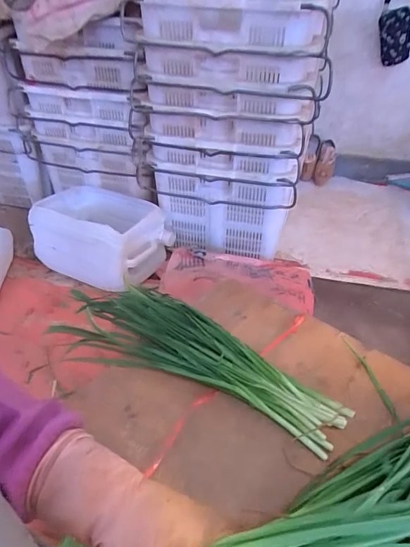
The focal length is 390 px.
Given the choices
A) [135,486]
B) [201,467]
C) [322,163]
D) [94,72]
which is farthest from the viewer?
[322,163]

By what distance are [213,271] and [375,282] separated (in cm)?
62.0

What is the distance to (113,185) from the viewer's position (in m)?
1.440

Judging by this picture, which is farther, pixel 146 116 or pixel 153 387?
pixel 146 116

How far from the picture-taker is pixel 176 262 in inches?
46.93

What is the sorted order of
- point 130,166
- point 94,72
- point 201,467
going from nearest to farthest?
1. point 201,467
2. point 94,72
3. point 130,166

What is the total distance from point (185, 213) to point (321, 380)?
892mm

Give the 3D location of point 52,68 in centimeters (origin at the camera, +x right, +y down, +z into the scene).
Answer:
(-44.4, -59.8, 114.0)

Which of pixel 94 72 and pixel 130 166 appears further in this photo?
pixel 130 166

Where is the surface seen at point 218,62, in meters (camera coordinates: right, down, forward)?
(0.032, -0.513, 0.952)

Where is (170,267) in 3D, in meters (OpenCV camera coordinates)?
(-0.106, -0.018, 1.191)

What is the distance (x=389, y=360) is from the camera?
60.1cm

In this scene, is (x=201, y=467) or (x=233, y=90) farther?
(x=233, y=90)

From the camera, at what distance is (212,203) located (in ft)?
4.193

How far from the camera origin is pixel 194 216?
135.0 cm

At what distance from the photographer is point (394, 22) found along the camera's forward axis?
1.661 meters

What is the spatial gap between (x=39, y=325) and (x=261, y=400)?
0.843 meters

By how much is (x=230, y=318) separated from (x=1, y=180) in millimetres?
1323

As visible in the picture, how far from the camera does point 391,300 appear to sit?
4.247 ft

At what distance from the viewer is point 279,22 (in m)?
0.979

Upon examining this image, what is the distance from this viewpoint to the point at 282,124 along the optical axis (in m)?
1.077

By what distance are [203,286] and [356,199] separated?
1.183m

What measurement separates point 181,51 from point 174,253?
53.7cm
